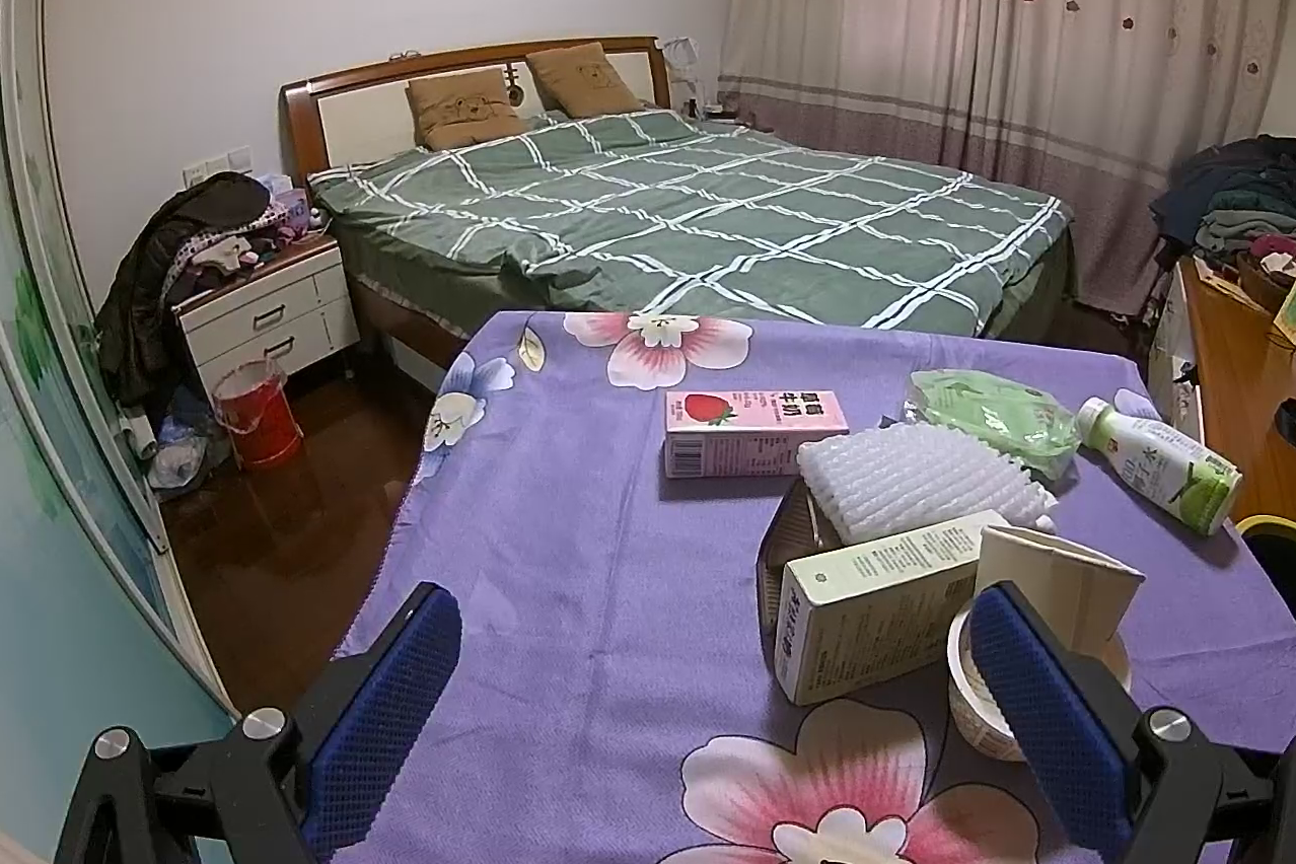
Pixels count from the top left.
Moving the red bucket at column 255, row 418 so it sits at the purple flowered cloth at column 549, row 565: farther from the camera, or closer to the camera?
Closer.
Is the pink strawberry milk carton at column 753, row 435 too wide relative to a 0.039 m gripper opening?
Yes.
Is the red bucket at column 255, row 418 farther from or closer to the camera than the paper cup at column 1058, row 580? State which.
Farther.
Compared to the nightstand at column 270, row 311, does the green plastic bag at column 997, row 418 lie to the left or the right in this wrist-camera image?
Right.
